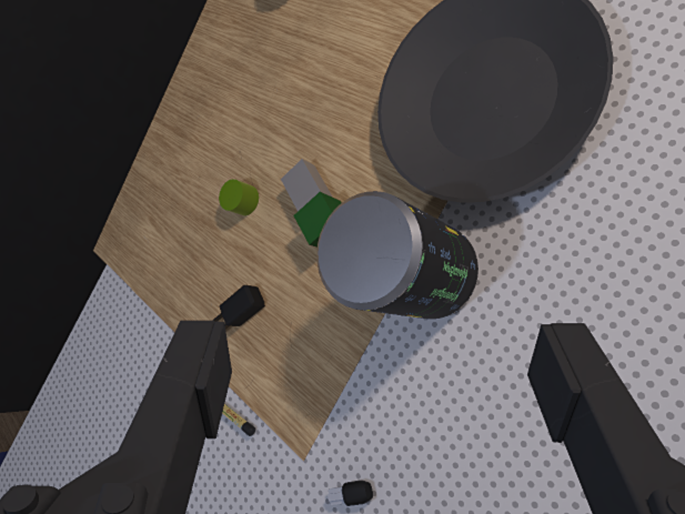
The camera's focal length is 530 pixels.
Q: Can you tell me whether point (371, 392) or the cylinder at (239, 197) is closer to the camera?
A: Point (371, 392), I think.
Q: Say the depth of the can at (394, 259). (in meters)
A: Roughly 0.311m from the viewpoint.
Q: Which of the plate at (494, 91) and the block at (303, 183) is at the front, depth-wise?
A: That's the plate.
